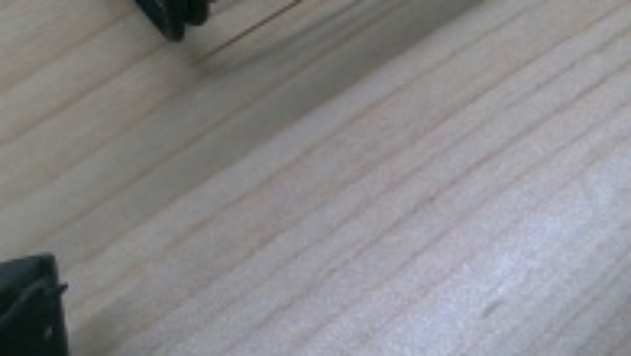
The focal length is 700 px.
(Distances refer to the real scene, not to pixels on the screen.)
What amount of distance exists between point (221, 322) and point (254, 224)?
1.6cm

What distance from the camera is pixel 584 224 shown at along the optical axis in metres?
0.108

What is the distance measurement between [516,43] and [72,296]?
0.086 metres

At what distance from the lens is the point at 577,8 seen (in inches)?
5.17

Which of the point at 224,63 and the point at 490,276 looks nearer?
the point at 490,276

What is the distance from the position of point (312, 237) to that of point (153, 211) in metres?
0.026

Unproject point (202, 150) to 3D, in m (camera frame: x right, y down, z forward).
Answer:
(-0.019, -0.004, 0.118)

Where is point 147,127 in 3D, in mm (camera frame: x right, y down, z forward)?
(-28, -8, 120)

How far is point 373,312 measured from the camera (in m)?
0.102

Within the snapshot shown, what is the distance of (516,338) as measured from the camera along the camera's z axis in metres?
0.099

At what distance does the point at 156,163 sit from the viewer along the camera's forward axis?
0.117m

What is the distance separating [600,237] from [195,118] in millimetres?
68

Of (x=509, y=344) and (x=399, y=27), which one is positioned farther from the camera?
(x=399, y=27)

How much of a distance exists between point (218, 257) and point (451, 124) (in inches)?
1.75

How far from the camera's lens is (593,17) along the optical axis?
13.0cm

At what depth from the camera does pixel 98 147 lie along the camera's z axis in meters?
0.118

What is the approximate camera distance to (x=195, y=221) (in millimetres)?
111

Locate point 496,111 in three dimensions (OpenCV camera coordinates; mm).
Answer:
(31, -11, 120)

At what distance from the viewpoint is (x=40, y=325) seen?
0.076 m

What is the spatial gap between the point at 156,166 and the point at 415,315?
4.8cm

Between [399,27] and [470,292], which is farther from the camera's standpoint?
[399,27]
